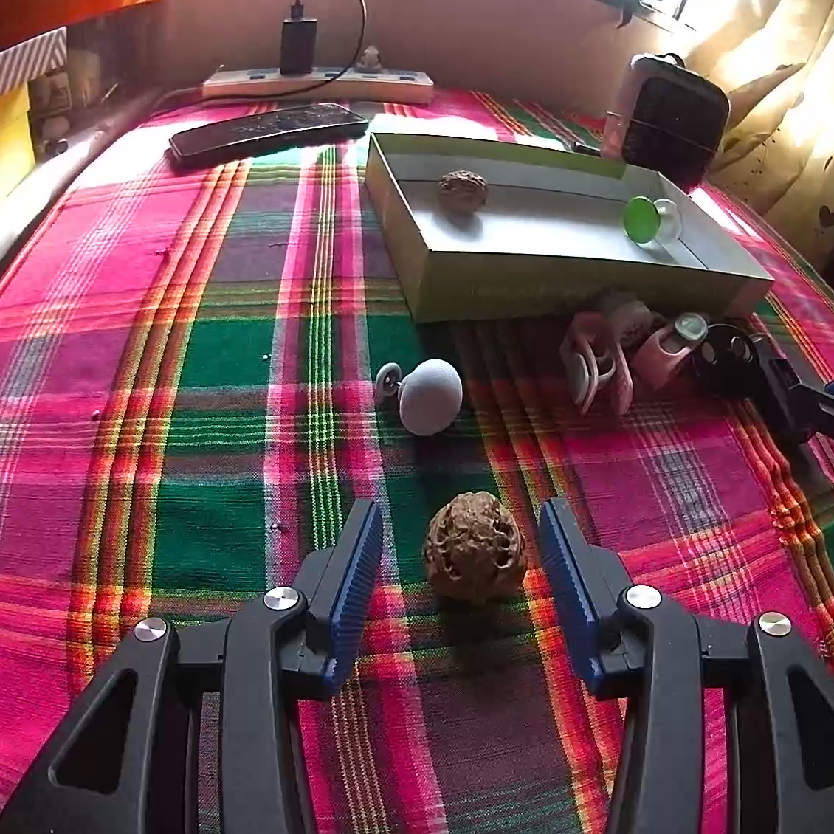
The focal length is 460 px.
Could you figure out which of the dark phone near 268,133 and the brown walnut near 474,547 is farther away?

The dark phone.

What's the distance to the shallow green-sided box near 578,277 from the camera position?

7.4 in.

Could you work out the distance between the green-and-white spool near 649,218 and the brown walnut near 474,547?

10.4 in.

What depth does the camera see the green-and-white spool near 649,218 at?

10.9 in.

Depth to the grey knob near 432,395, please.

5.6 in.

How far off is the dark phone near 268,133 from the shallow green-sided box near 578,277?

10.2 in.

